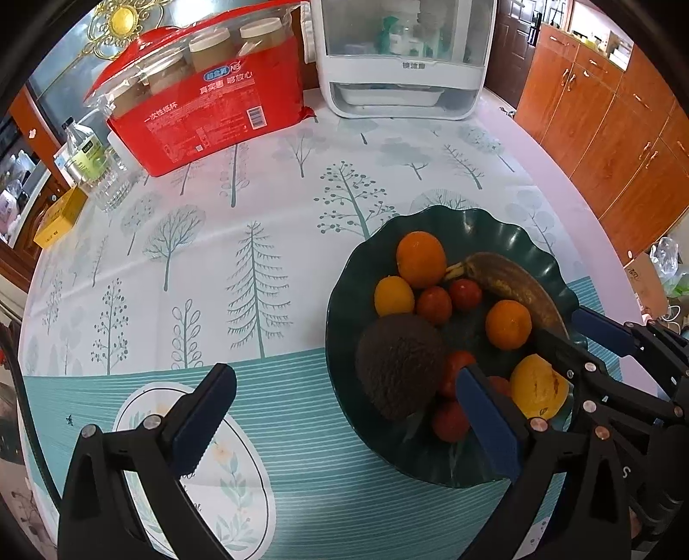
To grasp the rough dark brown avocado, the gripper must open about 0.056 m.
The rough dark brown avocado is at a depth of 0.152 m.
